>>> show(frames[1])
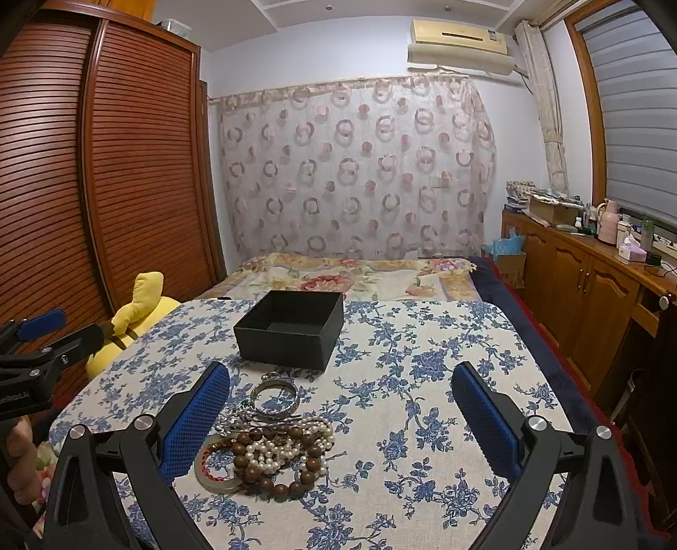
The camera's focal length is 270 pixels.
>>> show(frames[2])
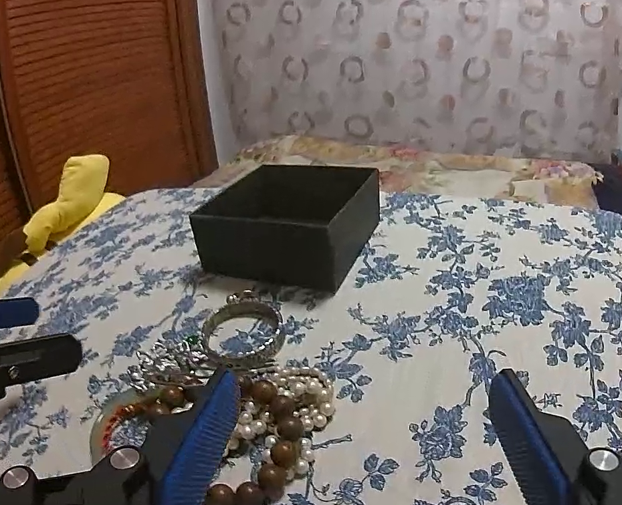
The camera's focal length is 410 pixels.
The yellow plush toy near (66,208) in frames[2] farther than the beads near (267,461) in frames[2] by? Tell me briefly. Just about 0.49 m.
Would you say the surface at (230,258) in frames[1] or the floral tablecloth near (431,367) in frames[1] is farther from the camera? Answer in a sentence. That would be the surface at (230,258) in frames[1].
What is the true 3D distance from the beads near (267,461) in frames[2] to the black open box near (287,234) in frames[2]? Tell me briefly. Estimated: 0.16 m.
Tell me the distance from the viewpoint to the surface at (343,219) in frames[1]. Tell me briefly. Estimated at 2.23 m.
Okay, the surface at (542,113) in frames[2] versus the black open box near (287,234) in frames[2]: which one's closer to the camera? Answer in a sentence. That's the black open box near (287,234) in frames[2].
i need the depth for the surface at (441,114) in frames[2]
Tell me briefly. 2.01 m or so.
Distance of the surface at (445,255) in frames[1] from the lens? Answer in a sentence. That's 2.18 m.
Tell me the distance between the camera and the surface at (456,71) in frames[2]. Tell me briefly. Close to 1.87 m.
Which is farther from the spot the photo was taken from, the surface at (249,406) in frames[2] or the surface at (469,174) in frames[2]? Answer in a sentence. That's the surface at (469,174) in frames[2].
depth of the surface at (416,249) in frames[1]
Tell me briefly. 2.22 m or so.
